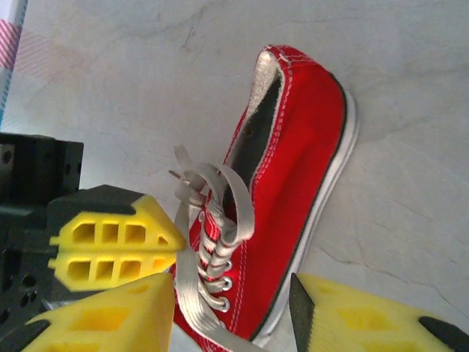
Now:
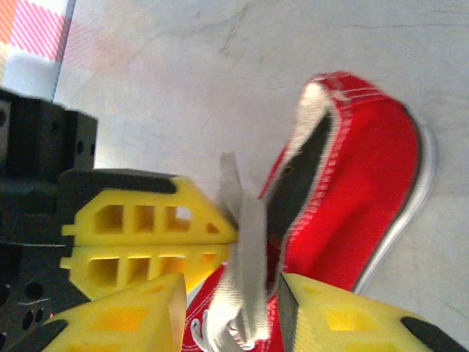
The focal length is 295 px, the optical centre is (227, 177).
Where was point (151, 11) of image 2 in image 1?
[111, 16]
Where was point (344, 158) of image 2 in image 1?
[290, 110]
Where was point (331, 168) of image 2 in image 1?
[281, 118]
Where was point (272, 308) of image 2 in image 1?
[244, 247]
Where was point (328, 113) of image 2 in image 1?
[277, 76]
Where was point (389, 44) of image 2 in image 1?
[318, 34]
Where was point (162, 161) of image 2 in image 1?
[131, 151]
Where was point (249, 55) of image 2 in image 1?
[207, 49]
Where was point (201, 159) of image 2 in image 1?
[169, 144]
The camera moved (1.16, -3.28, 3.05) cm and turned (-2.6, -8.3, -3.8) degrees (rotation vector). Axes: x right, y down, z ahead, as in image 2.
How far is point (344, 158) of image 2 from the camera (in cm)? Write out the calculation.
In image 1: (290, 110)
Lens distortion: small
With the camera's turn undone = (290, 110) rotated by (2.6, 8.3, 3.8) degrees = (343, 98)
Disparity in y = 98 - 158 = -60 px
Pixels from centre = 98 - 177 = -79 px
Depth = (focal length × move down - pixels from centre × move ahead) / disparity = (295 × (-3.28) - (-79) × 3.05) / (-60) = (-967.6 - (-240.95)) / (-60) = -726.65 / (-60) = 12.1 cm
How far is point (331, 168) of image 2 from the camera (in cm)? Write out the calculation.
In image 1: (281, 118)
Lens distortion: small
With the camera's turn undone = (281, 118) rotated by (2.6, 8.3, 3.8) degrees = (332, 107)
Disparity in y = 107 - 168 = -61 px
Pixels from centre = 107 - 177 = -70 px
Depth = (focal length × move down - pixels from centre × move ahead) / disparity = (295 × (-3.28) - (-70) × 3.05) / (-61) = (-967.6 - (-213.5)) / (-61) = -754.1 / (-61) = 12.4 cm
